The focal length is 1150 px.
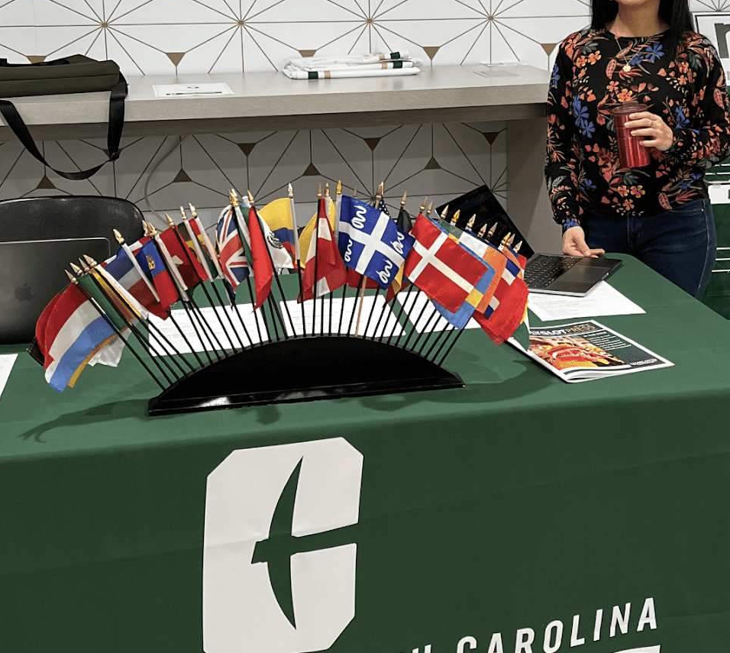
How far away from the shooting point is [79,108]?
11.7ft

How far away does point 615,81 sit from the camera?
292 centimetres

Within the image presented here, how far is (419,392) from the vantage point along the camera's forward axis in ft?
6.11

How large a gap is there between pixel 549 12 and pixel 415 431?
9.74 feet

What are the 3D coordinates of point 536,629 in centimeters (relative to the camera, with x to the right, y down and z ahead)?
(29, 51, 190)

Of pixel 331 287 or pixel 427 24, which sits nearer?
pixel 331 287

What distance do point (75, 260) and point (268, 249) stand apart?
0.47 meters

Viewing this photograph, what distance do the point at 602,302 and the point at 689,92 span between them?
2.86 ft

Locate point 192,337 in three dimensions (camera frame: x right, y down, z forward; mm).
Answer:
(-311, 21, 2120)

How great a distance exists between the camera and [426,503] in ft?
5.90

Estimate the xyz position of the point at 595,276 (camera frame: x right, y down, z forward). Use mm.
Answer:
(498, -109, 2447)

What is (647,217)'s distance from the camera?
9.82ft

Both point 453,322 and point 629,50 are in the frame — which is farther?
point 629,50

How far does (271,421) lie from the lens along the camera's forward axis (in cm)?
176

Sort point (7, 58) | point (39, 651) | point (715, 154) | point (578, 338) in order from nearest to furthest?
point (39, 651), point (578, 338), point (715, 154), point (7, 58)

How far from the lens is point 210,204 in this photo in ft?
14.4

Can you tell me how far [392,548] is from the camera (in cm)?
181

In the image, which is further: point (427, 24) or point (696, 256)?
point (427, 24)

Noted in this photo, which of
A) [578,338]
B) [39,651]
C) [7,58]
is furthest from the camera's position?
[7,58]

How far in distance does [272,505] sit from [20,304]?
71cm

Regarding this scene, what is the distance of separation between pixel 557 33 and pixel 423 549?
118 inches

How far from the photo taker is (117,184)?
4297mm

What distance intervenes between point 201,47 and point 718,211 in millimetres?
2068
